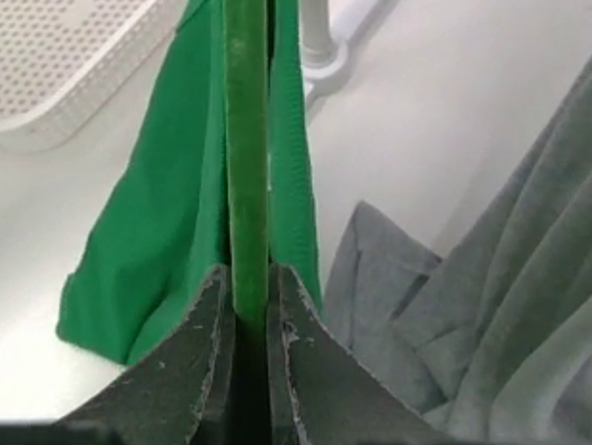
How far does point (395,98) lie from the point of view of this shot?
0.669 metres.

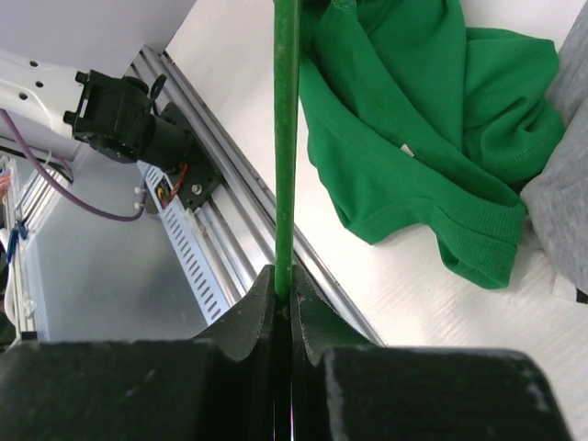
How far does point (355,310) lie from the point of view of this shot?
0.313 metres.

